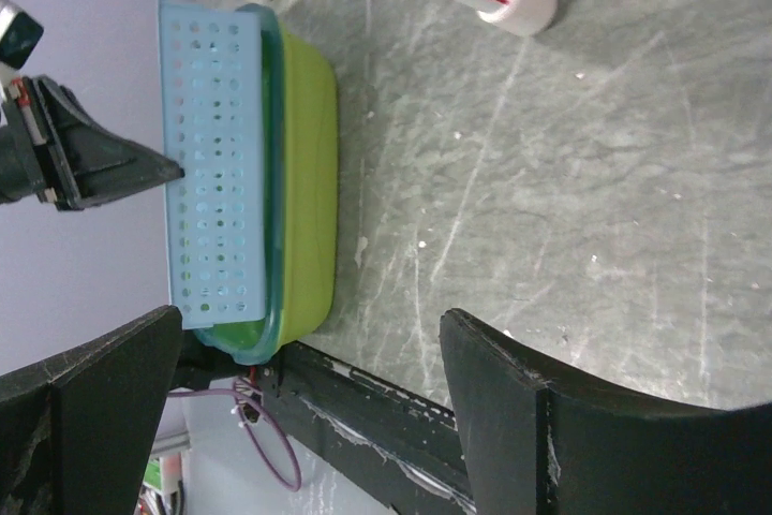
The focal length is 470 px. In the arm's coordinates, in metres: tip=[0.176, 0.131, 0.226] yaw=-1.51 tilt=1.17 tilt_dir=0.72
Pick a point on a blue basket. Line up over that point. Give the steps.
Blue basket: at (208, 38)
Where the gripper would land: (626, 276)
Error right in the image: about -0.257 m
Error up in the image: about 0.187 m
Image right, in the arm's axes = (cos(yaw), sin(yaw)) = (cos(-1.51), sin(-1.51)) = (0.061, -0.998)
Image up, in the arm's axes = (-sin(yaw), cos(yaw)) = (0.998, 0.061)
Move = error right * image right + error up * image up = -0.257 * (0.061, -0.998) + 0.187 * (0.998, 0.061) = (0.171, 0.268) m
Goal = tip + move = (0.176, 0.131) + (0.171, 0.268) = (0.347, 0.399) m
Length of the move = sqrt(0.171^2 + 0.268^2) = 0.318 m
Lined up before the move (within 0.02 m)? 0.318 >= 0.02, so no
